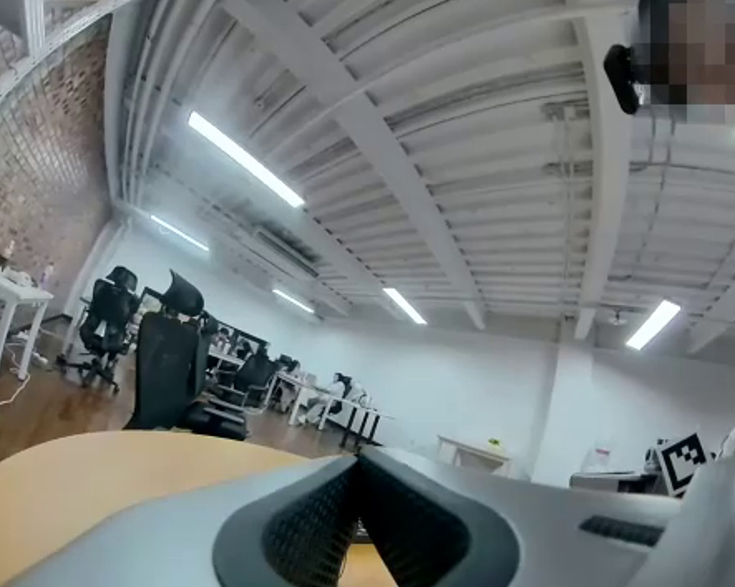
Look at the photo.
1. Which has more distance from the camera: the surface at (x=155, y=417) or the surface at (x=148, y=164)?
the surface at (x=148, y=164)
2. Find the distance between the surface at (x=367, y=257) and the camera. [centimeters]
385 cm
3. Which of the two, the surface at (x=415, y=345) or the surface at (x=540, y=425), is further from the camera?
the surface at (x=415, y=345)
4. The surface at (x=558, y=312) is how far from the camera, in centimeters?
329 cm
5. Work out how far the surface at (x=513, y=428) is from the camera's viewpoint. [centimeters]
301 cm
